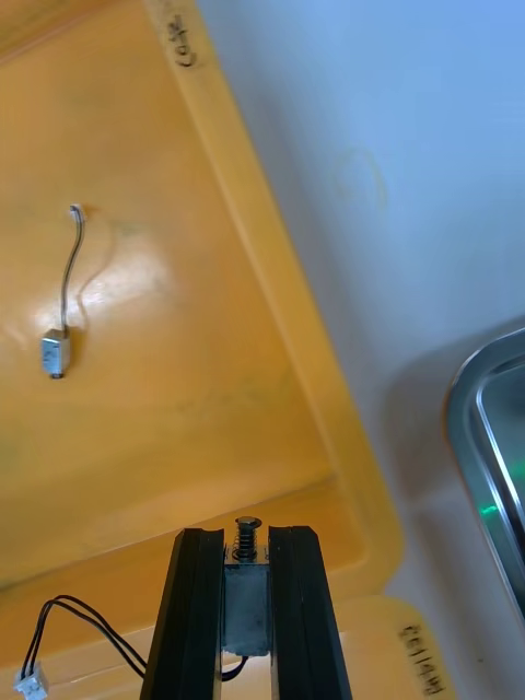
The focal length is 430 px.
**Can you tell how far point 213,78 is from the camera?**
15.0 cm

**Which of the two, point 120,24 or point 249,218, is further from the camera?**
point 120,24

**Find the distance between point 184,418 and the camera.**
24.0 cm

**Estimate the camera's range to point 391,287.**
22.1 cm

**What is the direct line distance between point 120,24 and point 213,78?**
9.6 cm

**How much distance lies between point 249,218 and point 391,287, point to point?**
9.8 cm

